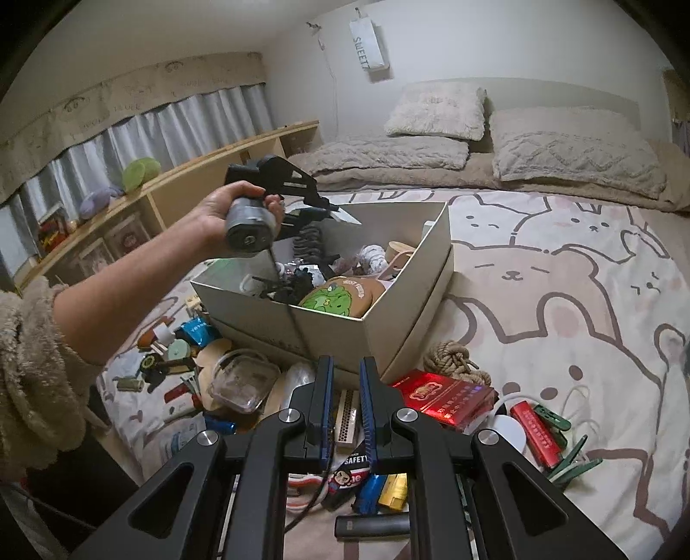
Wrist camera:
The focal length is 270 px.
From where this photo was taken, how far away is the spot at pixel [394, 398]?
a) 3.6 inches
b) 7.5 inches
a) 3.6 inches

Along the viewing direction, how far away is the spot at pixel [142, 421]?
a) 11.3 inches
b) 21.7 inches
a) 11.3 inches

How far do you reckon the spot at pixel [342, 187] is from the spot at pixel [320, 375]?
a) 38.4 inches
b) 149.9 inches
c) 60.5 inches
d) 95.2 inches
a) 38.4 inches

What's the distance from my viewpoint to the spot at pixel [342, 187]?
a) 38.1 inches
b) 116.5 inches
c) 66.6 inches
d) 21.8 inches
a) 38.1 inches

